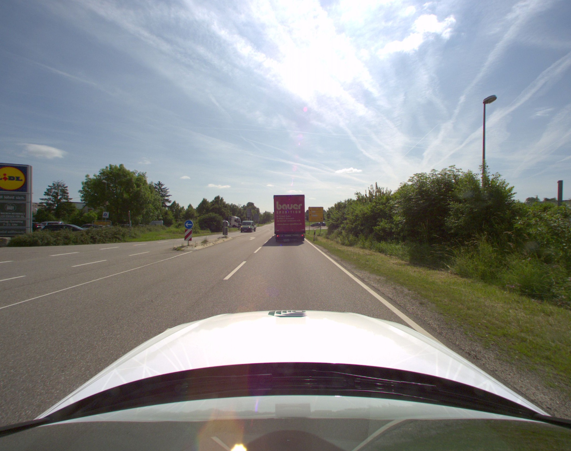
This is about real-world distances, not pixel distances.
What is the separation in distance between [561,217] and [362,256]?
6.37 meters

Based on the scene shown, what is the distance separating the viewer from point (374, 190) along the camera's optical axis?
30728 mm

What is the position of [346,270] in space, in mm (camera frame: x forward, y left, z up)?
(7384, -1966, -1435)

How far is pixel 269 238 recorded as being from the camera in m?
24.9

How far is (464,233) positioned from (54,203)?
3650 inches

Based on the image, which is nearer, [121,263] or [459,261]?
[459,261]

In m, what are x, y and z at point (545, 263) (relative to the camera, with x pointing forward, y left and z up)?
(5.30, -5.97, -0.86)

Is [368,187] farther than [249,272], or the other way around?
[368,187]

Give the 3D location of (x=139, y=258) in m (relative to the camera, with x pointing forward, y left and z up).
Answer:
(10.69, 6.84, -1.52)

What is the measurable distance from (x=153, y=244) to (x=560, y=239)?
21524 mm

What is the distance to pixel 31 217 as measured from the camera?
17493 mm

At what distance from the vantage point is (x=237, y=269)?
25.6ft

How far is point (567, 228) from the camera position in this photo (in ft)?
15.1

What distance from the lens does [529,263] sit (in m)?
5.18

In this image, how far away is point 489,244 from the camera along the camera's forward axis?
7027mm

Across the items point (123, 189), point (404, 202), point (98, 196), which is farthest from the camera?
point (123, 189)

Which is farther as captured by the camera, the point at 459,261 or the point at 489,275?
the point at 459,261

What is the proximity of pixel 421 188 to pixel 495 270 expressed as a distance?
5229 millimetres

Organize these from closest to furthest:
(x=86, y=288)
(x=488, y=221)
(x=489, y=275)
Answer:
(x=86, y=288) < (x=489, y=275) < (x=488, y=221)

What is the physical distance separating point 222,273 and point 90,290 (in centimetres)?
321

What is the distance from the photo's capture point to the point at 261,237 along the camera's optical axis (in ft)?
84.3

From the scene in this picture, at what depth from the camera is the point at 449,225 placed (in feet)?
26.2

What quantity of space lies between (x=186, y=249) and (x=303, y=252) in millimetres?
6844
